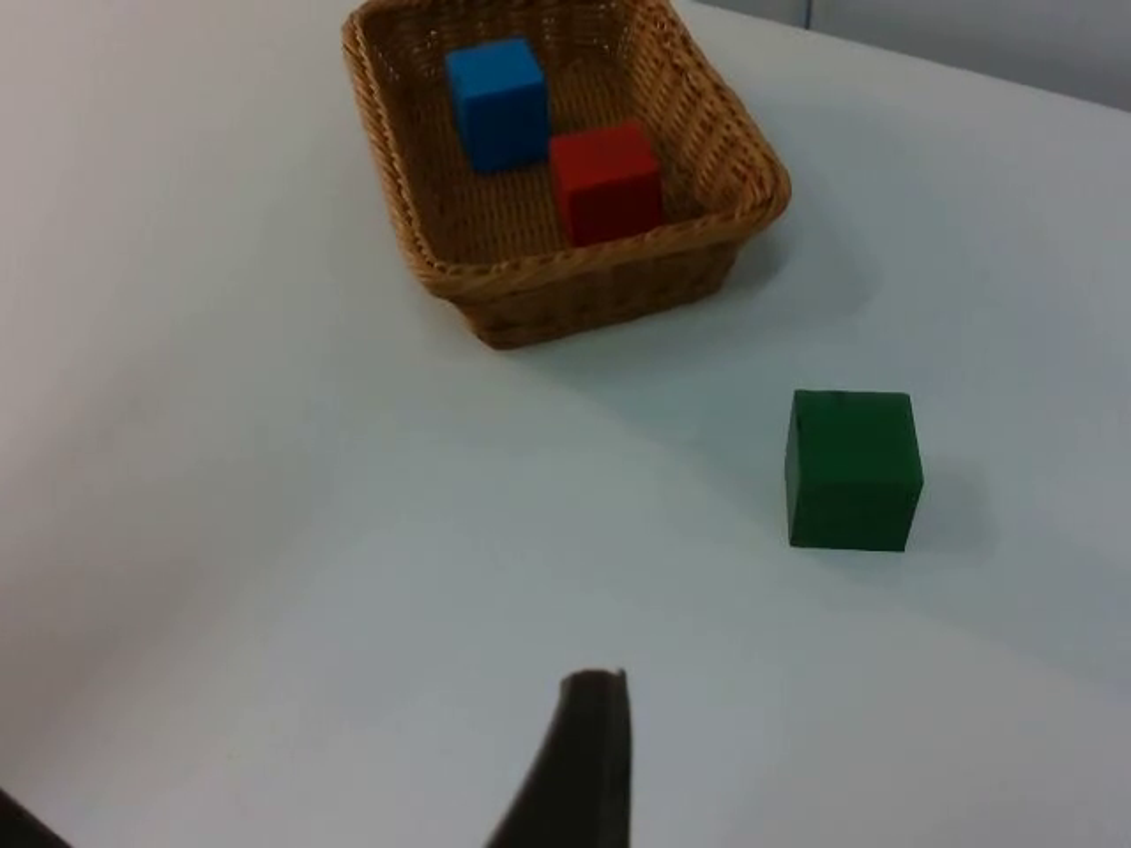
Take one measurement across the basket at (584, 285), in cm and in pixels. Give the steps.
Real size ≈ 19.7 cm
Edge pixels: (385, 194), (732, 90)
Size in the image = √((732 − 385)² + (194 − 90)²) = 362 px
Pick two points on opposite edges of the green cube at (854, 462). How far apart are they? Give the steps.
Real size ≈ 6.7 cm
Edge pixels: (852, 548), (857, 392)
Size in the image = √((857 − 852)² + (548 − 392)²) = 156 px
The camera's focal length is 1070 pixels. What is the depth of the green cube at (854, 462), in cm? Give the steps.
Depth = focal length × real size ÷ size in the image = 1070 × 6.7 ÷ 156 = 46.0 cm
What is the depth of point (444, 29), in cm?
69.0
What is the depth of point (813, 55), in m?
0.73
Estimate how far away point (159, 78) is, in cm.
75.5
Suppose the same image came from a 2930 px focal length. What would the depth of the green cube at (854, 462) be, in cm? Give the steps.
Depth = focal length × real size ÷ size in the image = 2930 × 6.7 ÷ 156 = 125.8 cm
